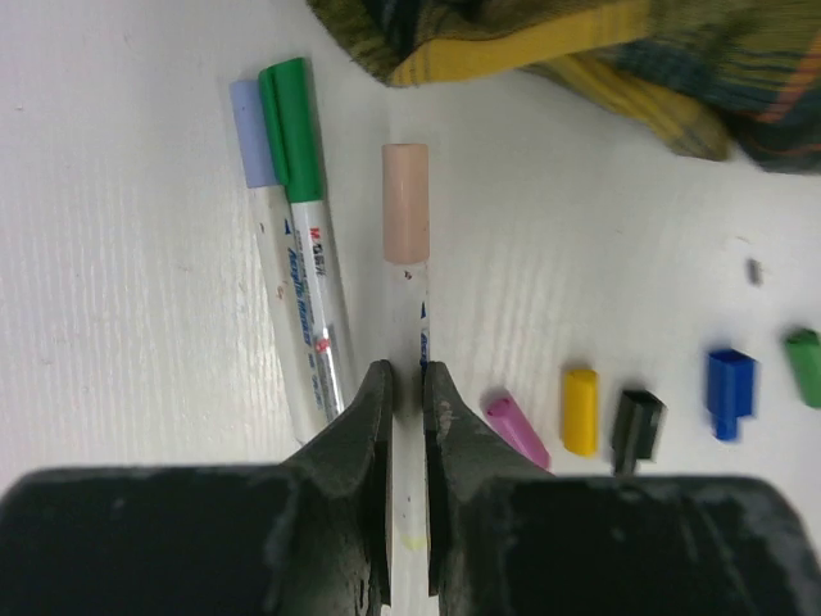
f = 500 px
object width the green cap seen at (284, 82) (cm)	1.3
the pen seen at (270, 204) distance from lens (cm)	15.1
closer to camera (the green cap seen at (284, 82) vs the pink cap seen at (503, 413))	green cap
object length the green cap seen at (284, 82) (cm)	3.9
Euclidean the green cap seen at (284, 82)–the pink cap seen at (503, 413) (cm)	12.8
